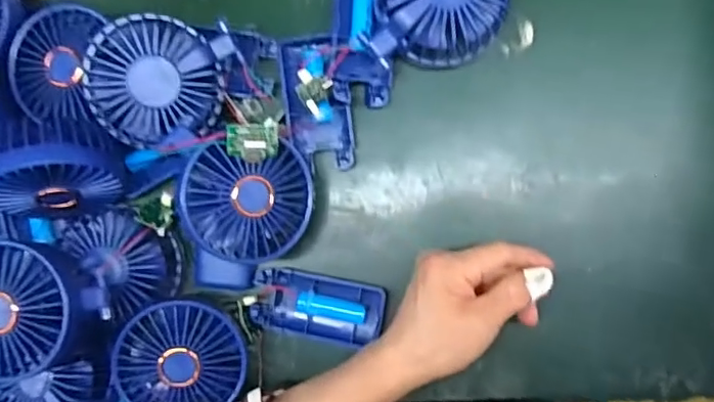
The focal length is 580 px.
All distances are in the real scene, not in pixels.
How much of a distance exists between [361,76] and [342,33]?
3.1 cm

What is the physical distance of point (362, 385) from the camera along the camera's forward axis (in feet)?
1.171

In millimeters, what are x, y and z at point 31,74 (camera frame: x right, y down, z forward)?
(-231, -90, 412)

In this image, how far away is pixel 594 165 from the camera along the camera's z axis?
39.2 centimetres

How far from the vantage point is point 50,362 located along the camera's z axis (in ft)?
1.158

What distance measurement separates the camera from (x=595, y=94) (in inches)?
15.38

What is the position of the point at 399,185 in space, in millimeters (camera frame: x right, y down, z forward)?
(30, -10, 409)

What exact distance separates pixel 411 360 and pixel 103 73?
266 millimetres

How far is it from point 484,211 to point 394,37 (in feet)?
0.433

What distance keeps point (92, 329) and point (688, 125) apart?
0.423 metres

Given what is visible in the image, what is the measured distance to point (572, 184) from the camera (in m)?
0.394

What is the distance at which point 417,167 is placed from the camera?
0.407m

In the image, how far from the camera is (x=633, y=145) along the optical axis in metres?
0.389

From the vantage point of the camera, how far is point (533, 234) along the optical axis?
397 millimetres

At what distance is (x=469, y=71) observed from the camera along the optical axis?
0.403 metres

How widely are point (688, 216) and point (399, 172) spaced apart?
194 mm

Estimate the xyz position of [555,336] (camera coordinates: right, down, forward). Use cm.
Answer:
(13.7, 9.3, 39.3)

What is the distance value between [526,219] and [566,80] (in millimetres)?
96
